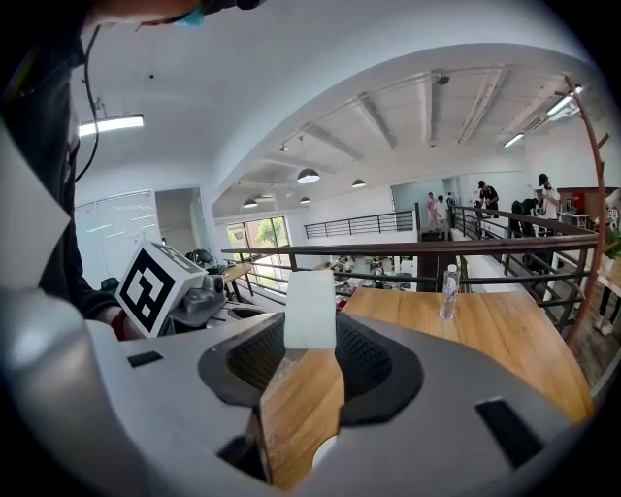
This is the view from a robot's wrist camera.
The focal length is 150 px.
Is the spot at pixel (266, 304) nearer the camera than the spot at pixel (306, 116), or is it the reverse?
the spot at pixel (306, 116)
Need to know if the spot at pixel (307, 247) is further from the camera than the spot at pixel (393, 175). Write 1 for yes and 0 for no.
0
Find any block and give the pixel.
(311, 305)
